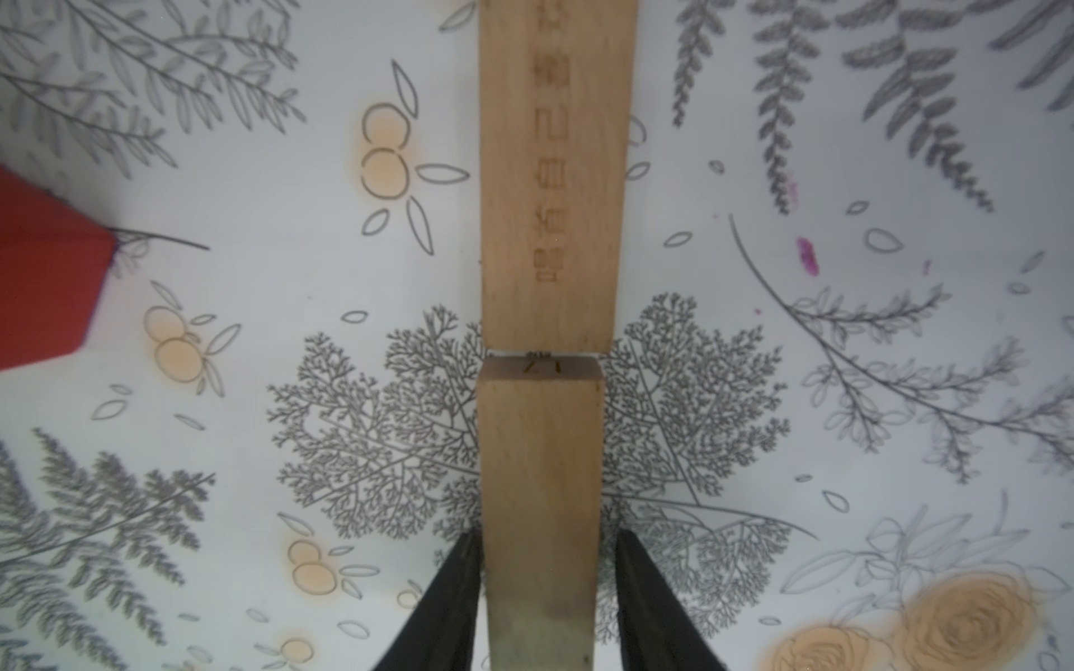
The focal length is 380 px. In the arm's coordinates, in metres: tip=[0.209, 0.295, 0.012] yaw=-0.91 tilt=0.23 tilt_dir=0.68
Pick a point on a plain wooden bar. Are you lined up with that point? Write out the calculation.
Plain wooden bar: at (538, 397)
Going straight down, the gripper lands at: (544, 552)
Offset right in the picture ~ -0.001 m
Offset up in the picture ~ 0.044 m
Picture right, in the arm's axes = (cos(yaw), sin(yaw)) = (cos(-0.91), sin(-0.91)) = (0.614, -0.790)
Picture up, in the arm's axes = (-sin(yaw), cos(yaw)) = (0.790, 0.614)
Move = offset right * picture right + offset up * picture up = -0.001 * (0.614, -0.790) + 0.044 * (0.790, 0.614) = (0.034, 0.028) m
New position = tip + move = (0.209, 0.295) + (0.034, 0.028) = (0.243, 0.323) m
Distance to move = sqrt(0.034**2 + 0.028**2) = 0.044 m
Lined up (within 0.02 m)? 0.044 >= 0.02, so no
